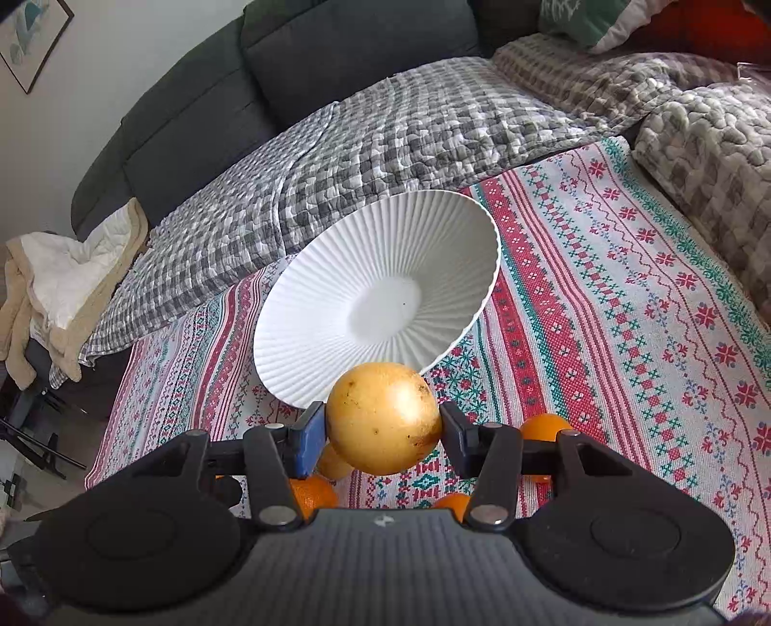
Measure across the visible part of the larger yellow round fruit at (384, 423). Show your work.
Real span ≈ 4.3 cm
Edge pixels: (351, 368), (410, 466)
Span in the image = sqrt((410 - 351)^2 + (466 - 368)^2) = 114 px
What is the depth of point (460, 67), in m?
0.54
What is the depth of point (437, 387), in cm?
22.5
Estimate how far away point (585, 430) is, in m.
0.16
